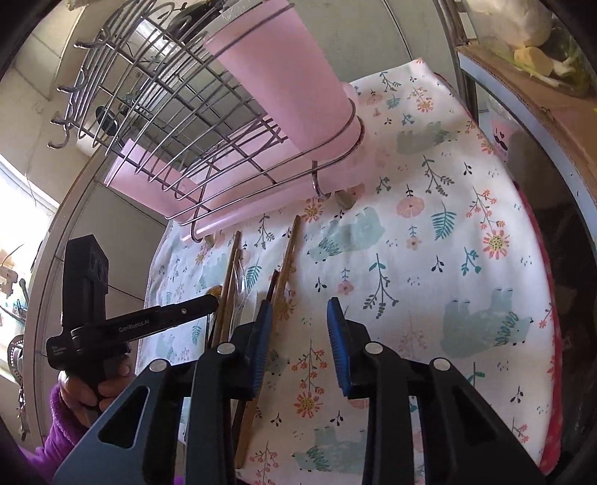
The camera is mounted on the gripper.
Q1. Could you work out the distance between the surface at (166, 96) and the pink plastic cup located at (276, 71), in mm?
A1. 983 mm.

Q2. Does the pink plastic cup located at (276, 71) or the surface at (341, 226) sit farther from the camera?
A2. The surface at (341, 226).

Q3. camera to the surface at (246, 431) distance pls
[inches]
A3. 5.6 in.

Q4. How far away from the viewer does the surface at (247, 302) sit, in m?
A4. 0.212 m.

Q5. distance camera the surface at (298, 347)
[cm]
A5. 16.7 cm.

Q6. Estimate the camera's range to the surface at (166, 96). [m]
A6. 0.708 m.

